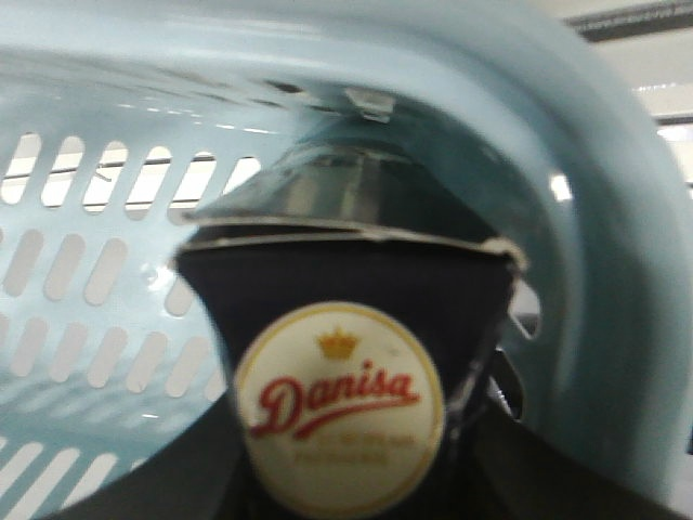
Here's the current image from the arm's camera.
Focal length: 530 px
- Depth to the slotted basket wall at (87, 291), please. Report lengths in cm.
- roughly 24.8 centimeters
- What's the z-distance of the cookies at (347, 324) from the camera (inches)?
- roughly 2.7 inches
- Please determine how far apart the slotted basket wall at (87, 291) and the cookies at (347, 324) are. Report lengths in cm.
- roughly 21.7 centimeters
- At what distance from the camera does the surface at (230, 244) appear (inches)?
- roughly 2.7 inches
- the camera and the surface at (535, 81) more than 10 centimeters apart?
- nope
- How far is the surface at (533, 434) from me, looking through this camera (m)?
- roughly 0.079 meters
